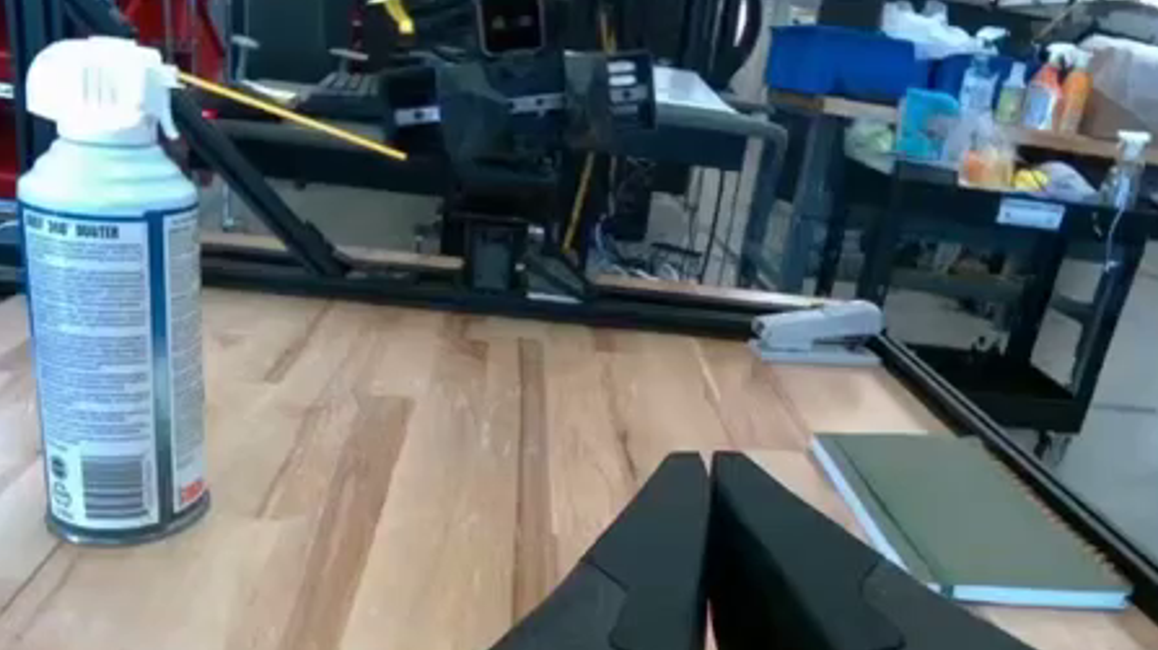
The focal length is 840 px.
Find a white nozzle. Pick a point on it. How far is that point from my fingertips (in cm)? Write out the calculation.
Where the fingertips would meet: at (713, 488), depth ≈ 10.9 cm
White nozzle: at (99, 78), depth ≈ 33.0 cm
Forward = object depth − fingertip depth = 33.0 − 10.9 = 22.1 cm
Right of the fingertips ≈ -22.2 cm
Down from the fingertips ≈ -12.4 cm
Distance = √(forward² + right² + down²) = √(22.1² + (-22.2)² + (-12.4)²) = 33.7 cm
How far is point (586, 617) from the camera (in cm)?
6.2
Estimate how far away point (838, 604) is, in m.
0.065
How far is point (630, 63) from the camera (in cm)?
58.0
